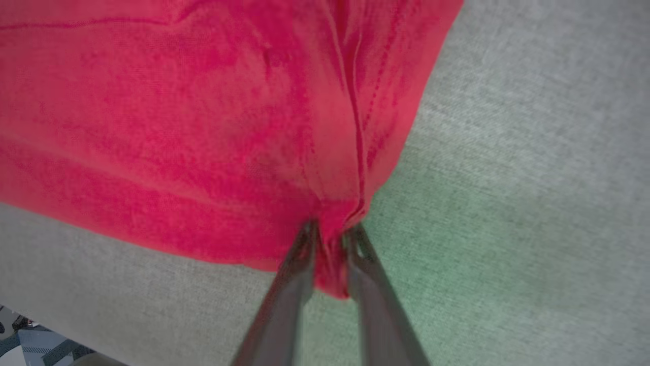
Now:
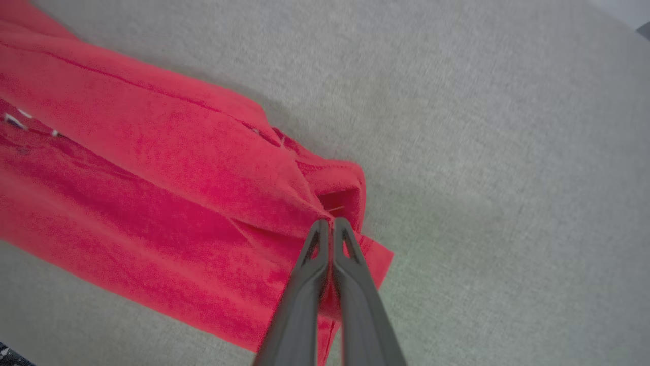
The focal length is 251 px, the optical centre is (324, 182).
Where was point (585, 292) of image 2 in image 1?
out of view
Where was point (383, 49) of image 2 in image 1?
out of view
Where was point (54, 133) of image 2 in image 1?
out of view
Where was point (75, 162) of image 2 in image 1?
out of view
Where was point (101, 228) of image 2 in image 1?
out of view
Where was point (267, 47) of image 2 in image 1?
out of view
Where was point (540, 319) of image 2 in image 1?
out of view
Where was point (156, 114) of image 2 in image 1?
out of view
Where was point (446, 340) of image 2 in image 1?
[559, 216]
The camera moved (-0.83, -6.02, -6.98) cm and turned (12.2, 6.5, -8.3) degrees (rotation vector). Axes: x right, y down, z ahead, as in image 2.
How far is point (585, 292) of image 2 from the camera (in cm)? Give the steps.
In image 1: out of view, so can't triangulate
Estimated depth ≈ 17.0 cm
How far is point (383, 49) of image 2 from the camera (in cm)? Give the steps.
In image 1: out of view, so can't triangulate
Estimated depth ≈ 17.5 cm
